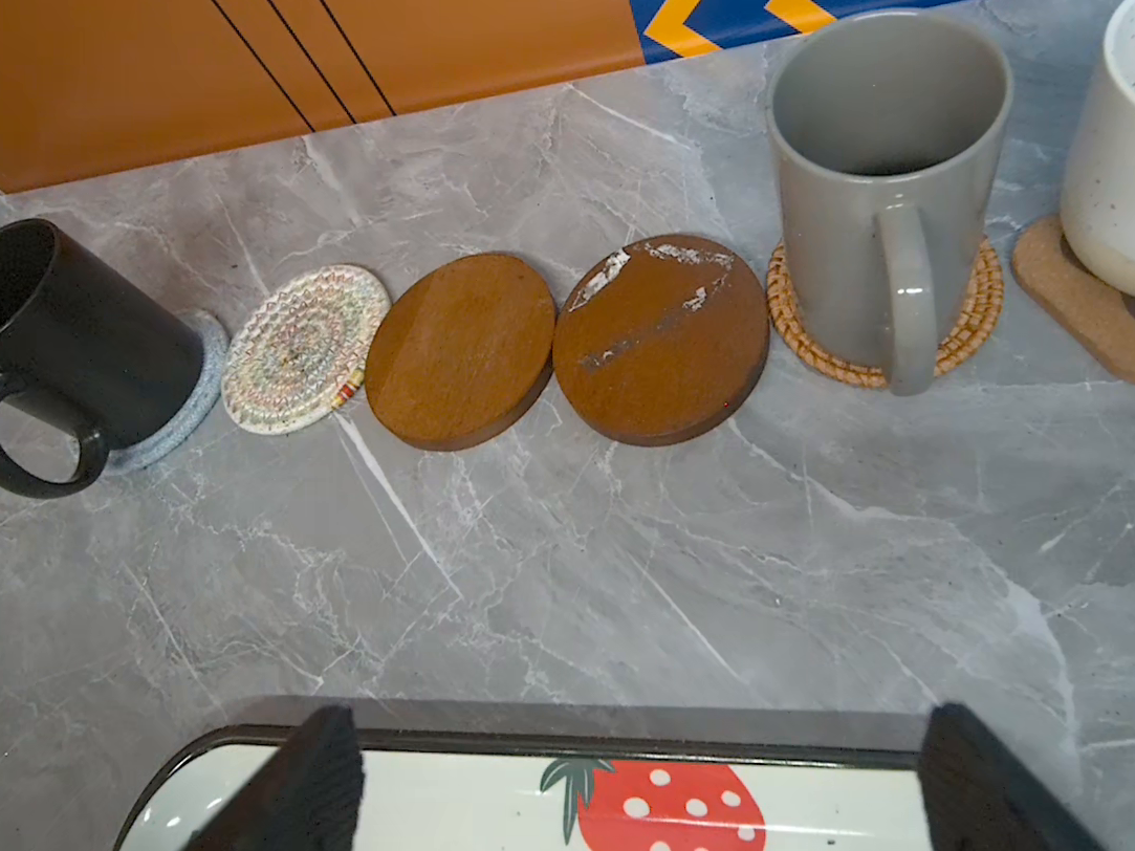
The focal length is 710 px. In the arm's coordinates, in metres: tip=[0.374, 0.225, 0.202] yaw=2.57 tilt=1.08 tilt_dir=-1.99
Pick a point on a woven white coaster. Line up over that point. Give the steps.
Woven white coaster: pixel (303, 351)
Spot straight below the gripper: (785, 802)
Gap right in the picture ≈ -0.251 m
Gap up in the picture ≈ 0.212 m
Picture right, in the arm's axes = (cos(yaw), sin(yaw)) = (cos(2.57), sin(2.57)) = (-0.841, 0.541)
Picture up, in the arm's axes = (-sin(yaw), cos(yaw)) = (-0.541, -0.841)
Move = gap right × picture right + gap up × picture up = -0.251 × (-0.841, 0.541) + 0.212 × (-0.541, -0.841) = (0.096, -0.314) m
New position = tip + move = (0.374, 0.225) + (0.096, -0.314) = (0.470, -0.089) m
Distance to move = √(0.096² + (-0.314)²) = 0.328 m
Lined up before moving (within 0.02 m)? 0.328 ≥ 0.02, so no
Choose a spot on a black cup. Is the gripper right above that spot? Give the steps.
Black cup: pixel (50, 340)
Spot straight below the gripper: (785, 802)
Gap right in the picture ≈ -0.326 m
Gap up in the picture ≈ 0.181 m
Picture right, in the arm's axes = (cos(yaw), sin(yaw)) = (cos(2.57), sin(2.57)) = (-0.841, 0.541)
Picture up, in the arm's axes = (-sin(yaw), cos(yaw)) = (-0.541, -0.841)
Move = gap right × picture right + gap up × picture up = -0.326 × (-0.841, 0.541) + 0.181 × (-0.541, -0.841) = (0.176, -0.329) m
New position = tip + move = (0.374, 0.225) + (0.176, -0.329) = (0.550, -0.104) m
Distance to move = √(0.176² + (-0.329)²) = 0.373 m
Lined up (within 0.02 m)? 0.373 ≥ 0.02, so no
